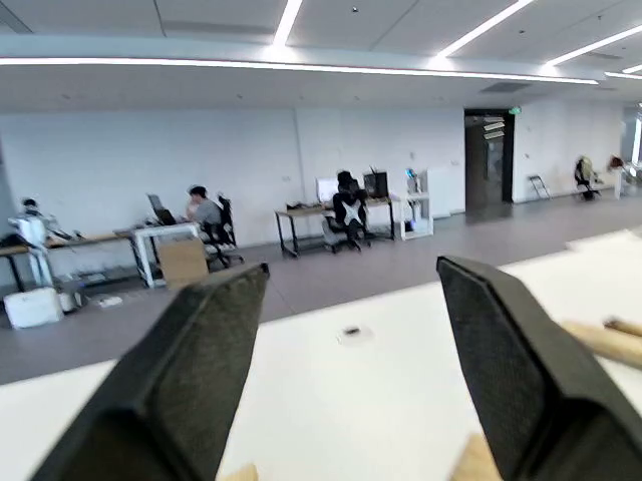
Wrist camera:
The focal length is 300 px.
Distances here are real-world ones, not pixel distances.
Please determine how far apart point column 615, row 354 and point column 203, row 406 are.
475 mm

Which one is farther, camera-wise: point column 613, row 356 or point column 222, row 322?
point column 613, row 356

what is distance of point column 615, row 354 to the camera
361 mm

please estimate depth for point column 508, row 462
61 mm

